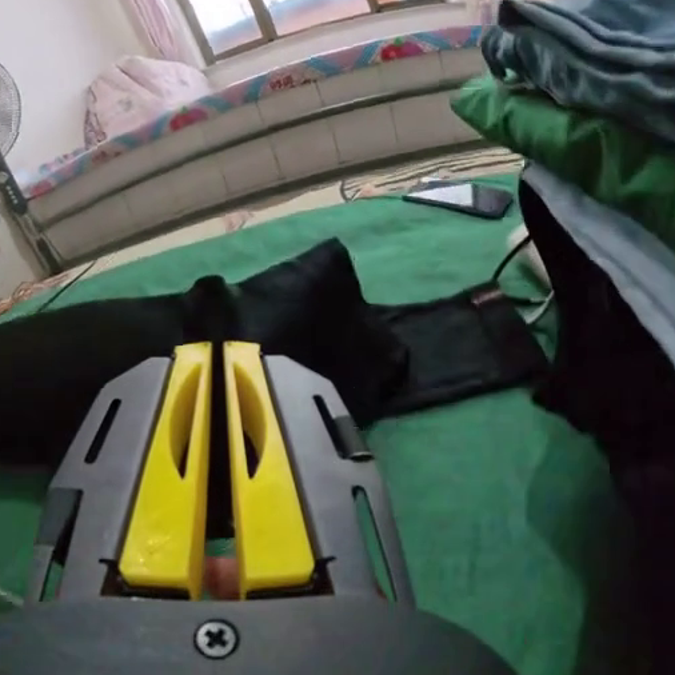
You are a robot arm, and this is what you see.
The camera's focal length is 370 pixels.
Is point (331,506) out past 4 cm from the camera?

yep

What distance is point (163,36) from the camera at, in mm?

2412

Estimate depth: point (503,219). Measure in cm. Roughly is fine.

56

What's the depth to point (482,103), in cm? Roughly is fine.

28

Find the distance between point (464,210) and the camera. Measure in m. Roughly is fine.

0.60

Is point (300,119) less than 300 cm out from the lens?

yep

